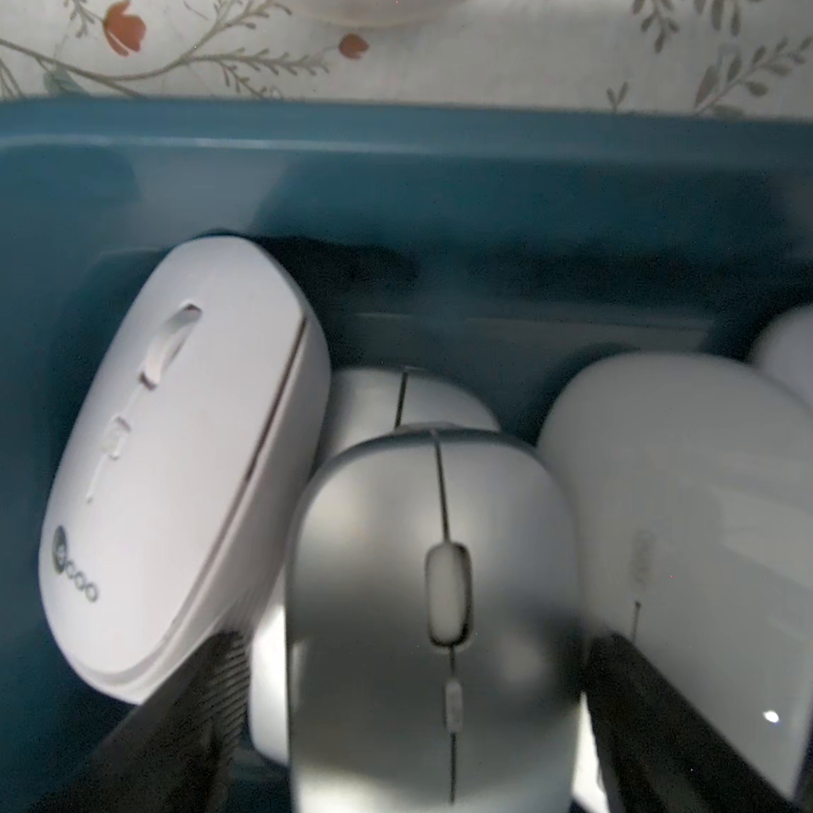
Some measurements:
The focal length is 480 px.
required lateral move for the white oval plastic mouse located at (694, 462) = Right
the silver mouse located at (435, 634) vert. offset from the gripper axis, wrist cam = Up by 0.6 in
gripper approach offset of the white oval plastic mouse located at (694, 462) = 0.4 in
